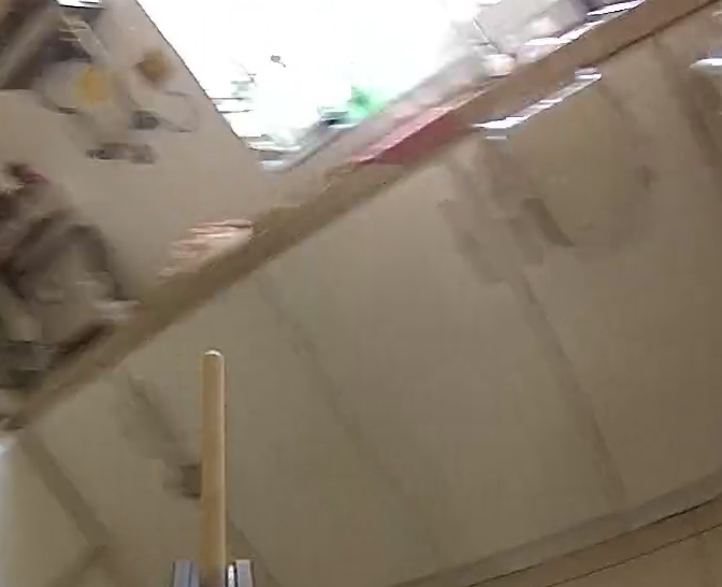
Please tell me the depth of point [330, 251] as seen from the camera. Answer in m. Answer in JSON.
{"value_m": 1.07}
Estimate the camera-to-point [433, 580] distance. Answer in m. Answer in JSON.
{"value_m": 1.21}
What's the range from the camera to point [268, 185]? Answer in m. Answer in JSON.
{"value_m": 1.62}
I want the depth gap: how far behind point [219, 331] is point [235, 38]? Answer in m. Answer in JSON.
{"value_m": 0.42}
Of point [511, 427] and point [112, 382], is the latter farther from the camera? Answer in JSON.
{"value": true}
